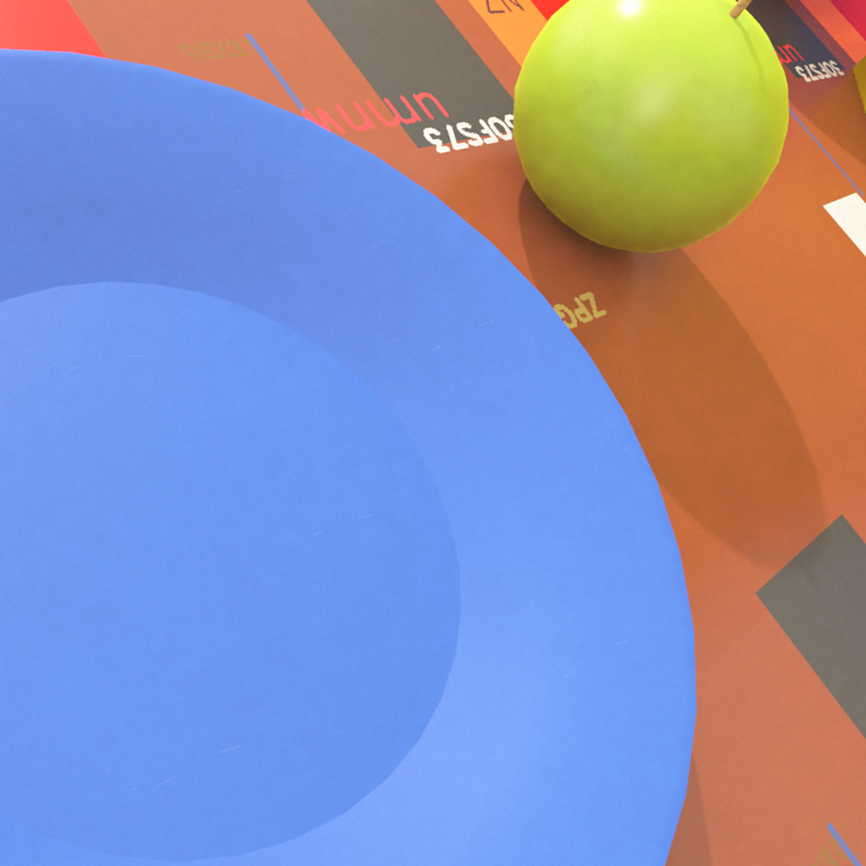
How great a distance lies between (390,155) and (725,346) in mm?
113

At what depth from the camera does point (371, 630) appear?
0.183 metres

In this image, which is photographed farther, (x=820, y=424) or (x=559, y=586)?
(x=820, y=424)

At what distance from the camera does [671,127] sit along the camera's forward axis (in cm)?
23.9

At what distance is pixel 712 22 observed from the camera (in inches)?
9.55

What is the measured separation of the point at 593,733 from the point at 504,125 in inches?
7.47

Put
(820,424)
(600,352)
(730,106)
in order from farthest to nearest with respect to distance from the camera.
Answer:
1. (820,424)
2. (600,352)
3. (730,106)

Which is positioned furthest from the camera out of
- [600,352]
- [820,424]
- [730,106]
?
[820,424]

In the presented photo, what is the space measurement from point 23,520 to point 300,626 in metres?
0.049

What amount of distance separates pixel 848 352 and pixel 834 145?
128 mm

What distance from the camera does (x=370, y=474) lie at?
7.92 inches

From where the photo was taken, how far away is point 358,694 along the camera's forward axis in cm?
17.5

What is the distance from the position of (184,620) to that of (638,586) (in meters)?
0.088

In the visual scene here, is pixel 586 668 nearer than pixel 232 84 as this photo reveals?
Yes

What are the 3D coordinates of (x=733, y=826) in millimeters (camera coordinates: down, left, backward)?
(80, -61, -204)

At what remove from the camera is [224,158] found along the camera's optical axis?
21.0cm

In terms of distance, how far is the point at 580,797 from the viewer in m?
0.170

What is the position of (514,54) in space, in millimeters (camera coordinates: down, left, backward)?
(-123, -27, -325)

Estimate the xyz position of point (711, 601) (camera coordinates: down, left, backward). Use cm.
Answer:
(4.0, -6.6, -23.5)

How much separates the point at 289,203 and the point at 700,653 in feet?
0.442

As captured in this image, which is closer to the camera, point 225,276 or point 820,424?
point 225,276

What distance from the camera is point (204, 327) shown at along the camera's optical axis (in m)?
0.200

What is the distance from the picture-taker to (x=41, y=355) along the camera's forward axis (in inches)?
7.06
